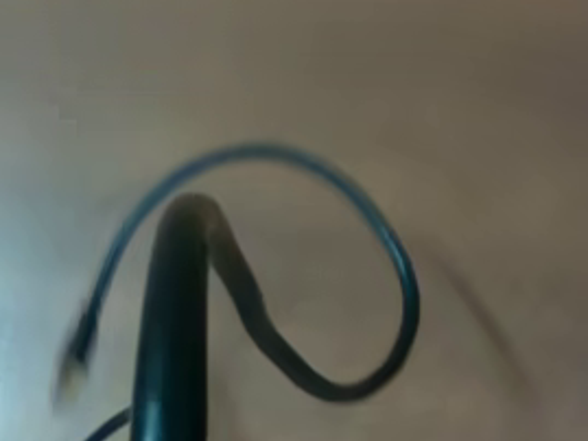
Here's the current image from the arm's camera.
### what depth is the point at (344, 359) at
302 millimetres

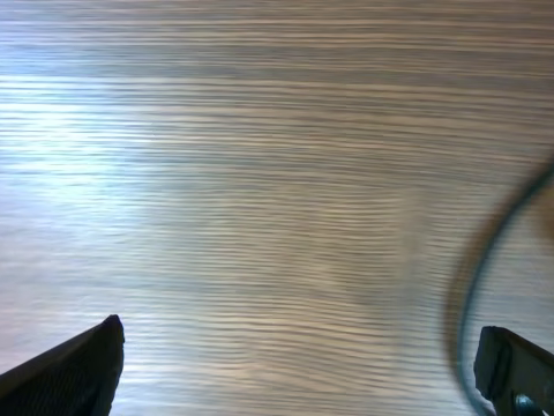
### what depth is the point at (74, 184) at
186 millimetres

